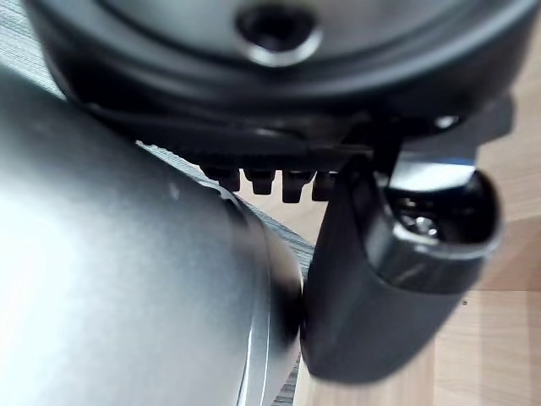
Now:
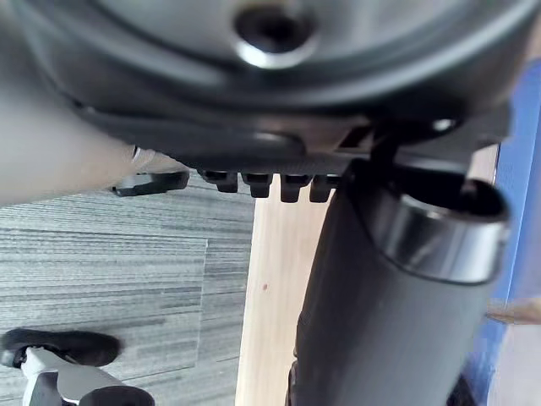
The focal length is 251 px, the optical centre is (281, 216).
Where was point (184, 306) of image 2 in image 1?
out of view
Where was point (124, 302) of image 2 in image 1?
out of view
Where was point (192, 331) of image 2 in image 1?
out of view
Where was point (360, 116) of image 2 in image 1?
on the gripper
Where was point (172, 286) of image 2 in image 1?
out of view
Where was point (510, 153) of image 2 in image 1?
out of view
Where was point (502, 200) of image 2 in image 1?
on the gripper
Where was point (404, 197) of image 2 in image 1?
on the gripper
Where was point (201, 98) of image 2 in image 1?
on the gripper
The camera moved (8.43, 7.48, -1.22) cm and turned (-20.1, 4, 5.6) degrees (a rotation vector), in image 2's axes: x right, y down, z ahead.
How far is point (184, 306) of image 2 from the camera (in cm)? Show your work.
In image 1: out of view, so can't triangulate
Estimated depth: about 59.5 cm
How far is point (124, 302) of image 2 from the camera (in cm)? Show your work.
In image 1: out of view, so can't triangulate
Estimated depth: about 53.1 cm
